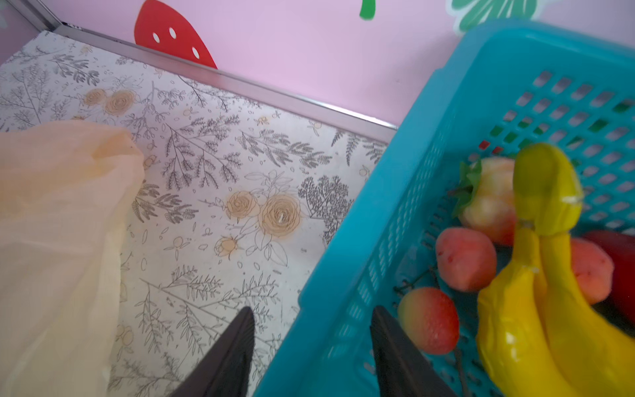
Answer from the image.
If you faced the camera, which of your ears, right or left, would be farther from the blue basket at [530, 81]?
Right.
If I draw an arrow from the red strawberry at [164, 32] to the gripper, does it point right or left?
Right.
